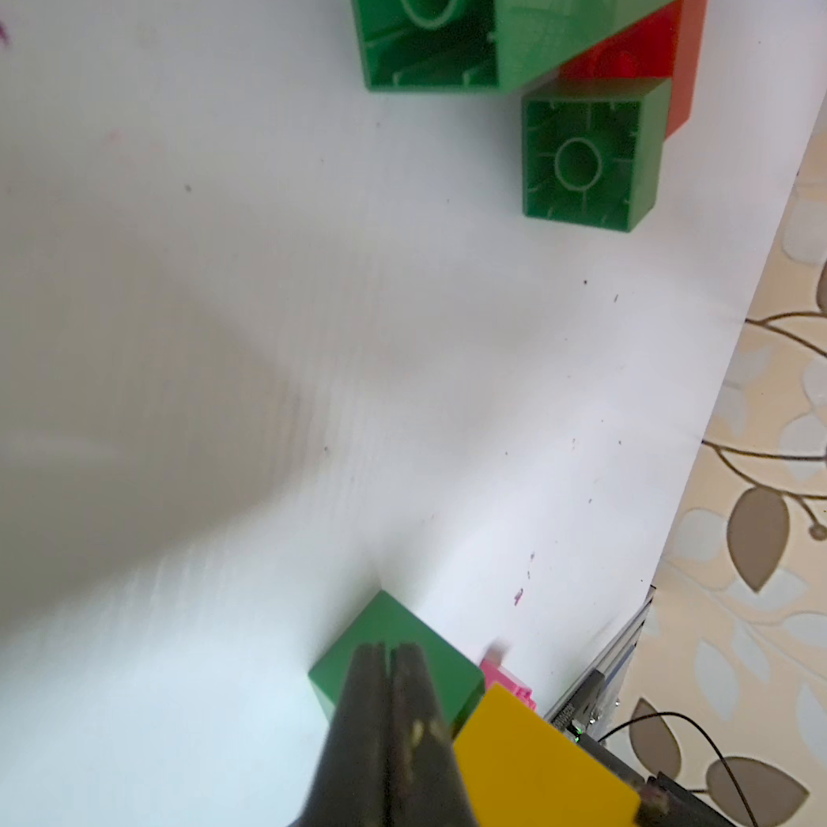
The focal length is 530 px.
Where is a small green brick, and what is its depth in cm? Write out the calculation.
Position in the image: (593, 124)
Endpoints: (523, 154), (662, 154)
Apparent span = 662 − 523 = 139 px
Physical span ≈ 3.5 cm
Depth = focal length × physical span / apparent span = 530 × 3.5 / 139 = 13.3 cm
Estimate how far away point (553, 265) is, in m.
0.181
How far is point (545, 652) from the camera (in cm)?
33.0
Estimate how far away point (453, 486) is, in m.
0.173
